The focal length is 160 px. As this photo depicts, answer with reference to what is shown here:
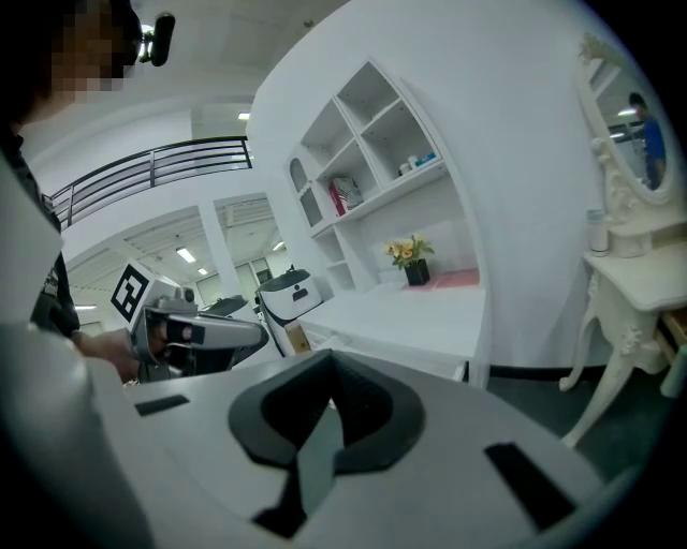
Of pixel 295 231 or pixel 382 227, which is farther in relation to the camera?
pixel 295 231

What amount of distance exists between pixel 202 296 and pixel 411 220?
4.91 metres

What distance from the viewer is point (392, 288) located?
0.97m

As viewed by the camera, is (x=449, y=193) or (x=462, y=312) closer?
(x=462, y=312)

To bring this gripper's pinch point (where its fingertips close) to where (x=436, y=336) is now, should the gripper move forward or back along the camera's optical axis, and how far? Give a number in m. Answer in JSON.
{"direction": "forward", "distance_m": 0.317}

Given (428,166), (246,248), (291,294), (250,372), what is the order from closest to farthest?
1. (250,372)
2. (428,166)
3. (291,294)
4. (246,248)

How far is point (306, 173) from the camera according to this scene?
101.1 centimetres

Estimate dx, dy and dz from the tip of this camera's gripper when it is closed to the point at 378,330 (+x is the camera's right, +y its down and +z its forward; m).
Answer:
(0.170, 0.167, 0.484)

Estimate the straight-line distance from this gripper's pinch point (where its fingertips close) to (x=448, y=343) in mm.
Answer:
435

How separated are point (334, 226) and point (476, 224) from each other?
774mm

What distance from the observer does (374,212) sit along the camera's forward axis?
3.425 ft

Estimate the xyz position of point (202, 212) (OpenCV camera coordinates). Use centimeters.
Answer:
(-169.6, -77.5, 164.6)

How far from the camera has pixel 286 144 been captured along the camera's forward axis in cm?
139.3

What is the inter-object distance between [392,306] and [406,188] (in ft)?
1.91

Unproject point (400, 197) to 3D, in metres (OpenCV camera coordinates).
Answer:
(0.385, -0.450, 0.871)

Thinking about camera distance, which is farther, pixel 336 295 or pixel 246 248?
pixel 246 248

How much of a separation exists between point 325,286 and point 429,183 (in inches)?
52.69

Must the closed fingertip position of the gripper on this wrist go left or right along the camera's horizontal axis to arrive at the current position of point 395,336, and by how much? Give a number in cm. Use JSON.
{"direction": "right", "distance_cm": 21.1}

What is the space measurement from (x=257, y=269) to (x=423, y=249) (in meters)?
3.95

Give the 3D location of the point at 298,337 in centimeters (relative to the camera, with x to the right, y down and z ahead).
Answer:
(-28.2, 48.8, 117.5)

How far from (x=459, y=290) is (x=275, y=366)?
76.0cm

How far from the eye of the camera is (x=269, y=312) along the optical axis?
150.5 centimetres

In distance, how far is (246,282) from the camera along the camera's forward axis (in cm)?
371.9

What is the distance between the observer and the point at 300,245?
74.10 inches

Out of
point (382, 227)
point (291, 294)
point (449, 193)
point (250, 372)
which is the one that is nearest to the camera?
point (250, 372)

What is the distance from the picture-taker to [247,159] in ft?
7.23

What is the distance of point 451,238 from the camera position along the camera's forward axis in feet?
2.45
